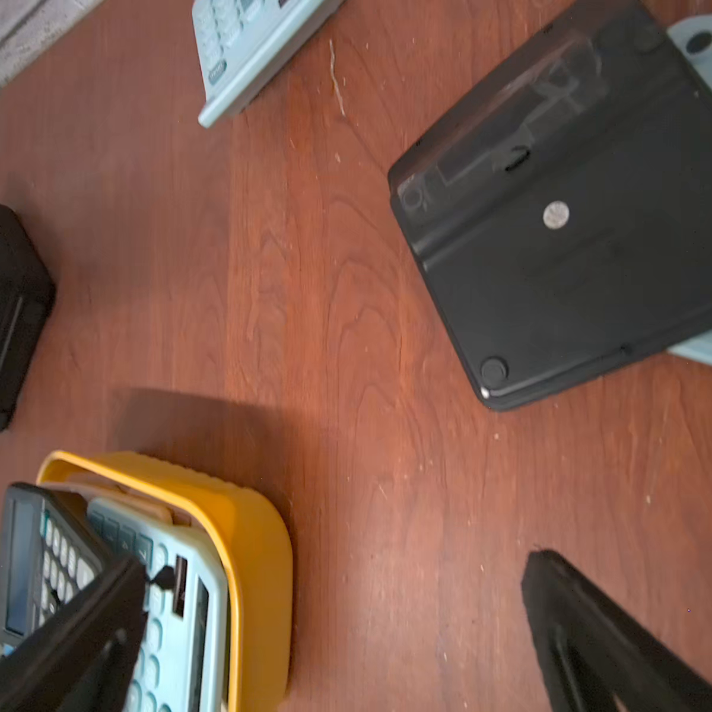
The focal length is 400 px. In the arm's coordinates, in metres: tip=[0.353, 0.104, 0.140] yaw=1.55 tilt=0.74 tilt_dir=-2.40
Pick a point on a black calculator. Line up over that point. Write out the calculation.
Black calculator: at (51, 552)
Spot straight below the gripper: (477, 465)
Error right in the image ≈ -0.256 m
Error up in the image ≈ -0.070 m
Image right, in the arm's axes = (cos(yaw), sin(yaw)) = (cos(1.55), sin(1.55)) = (0.021, 1.000)
Image up, in the arm's axes = (-sin(yaw), cos(yaw)) = (-1.000, 0.021)
Move = error right · image right + error up · image up = -0.256 · (0.021, 1.000) + (-0.070) · (-1.000, 0.021) = (0.065, -0.257) m
New position = tip + move = (0.353, 0.104) + (0.065, -0.257) = (0.418, -0.153) m
Length of the move = √(0.065² + (-0.257)²) = 0.265 m
Lined up to begin with (within 0.02 m)? 0.265 ≥ 0.02, so no
